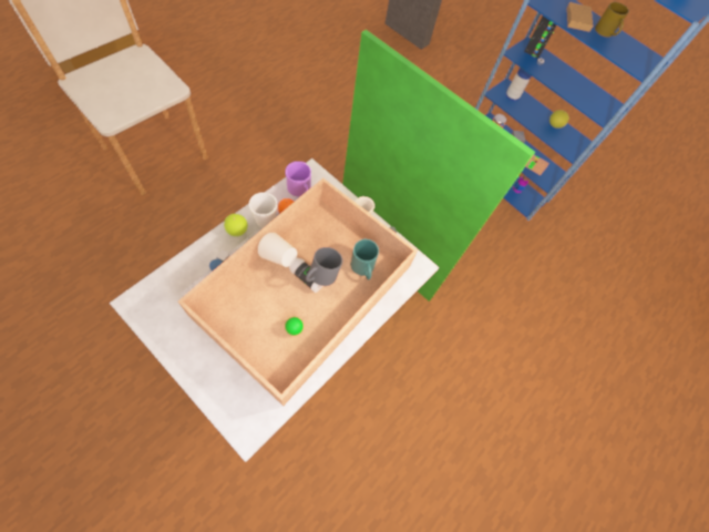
which one closer to camera, the spot at pixel (571, 91) or the spot at pixel (332, 278)? the spot at pixel (332, 278)
Of the two, the mug seen at (367, 254) and the spot at pixel (408, 436), which is closest to the camera? the mug seen at (367, 254)
Please report the distance between the lens and the cup seen at (276, 249). In feet, please. ~4.3 ft
Say the depth of the spot at pixel (325, 293). In feet, please. ~4.5 ft
Is the separation between the spot at pixel (297, 294) and the camera under 2.5 ft? no
